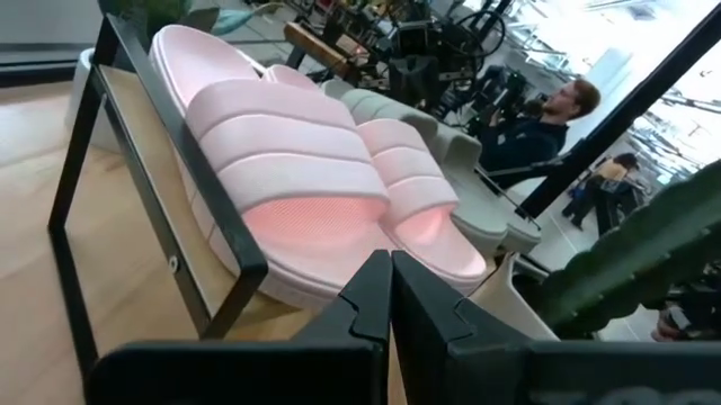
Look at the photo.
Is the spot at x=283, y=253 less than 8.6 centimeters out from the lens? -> No
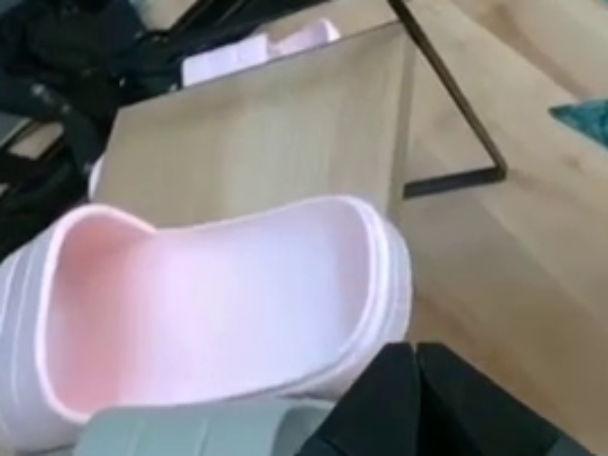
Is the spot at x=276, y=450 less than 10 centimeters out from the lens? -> No
